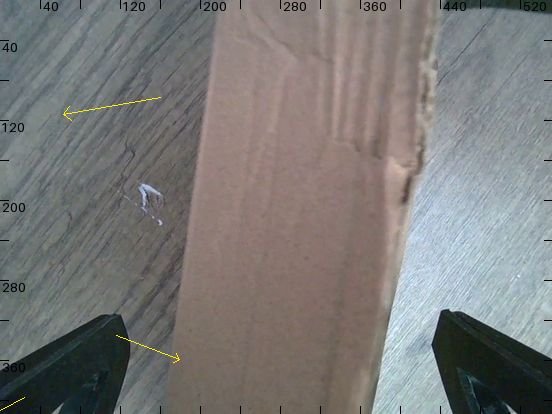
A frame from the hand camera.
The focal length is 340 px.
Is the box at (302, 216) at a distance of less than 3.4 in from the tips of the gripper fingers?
Yep
